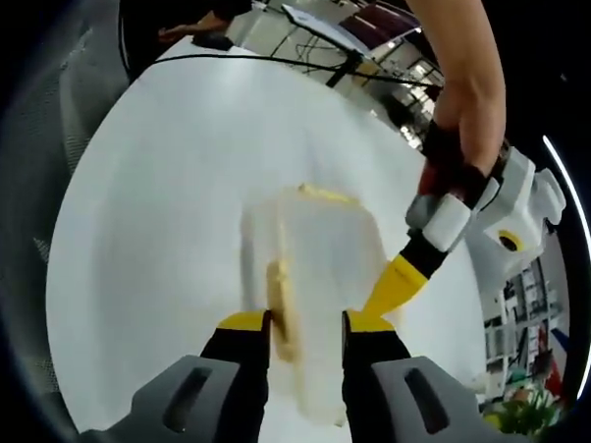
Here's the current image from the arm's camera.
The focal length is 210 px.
| pixel column 182, row 88 distance from viewpoint | 22.5 cm |
| pixel column 271, row 202 distance from viewpoint | 22.5 cm |
| pixel column 409, row 130 distance from viewpoint | 420.1 cm |
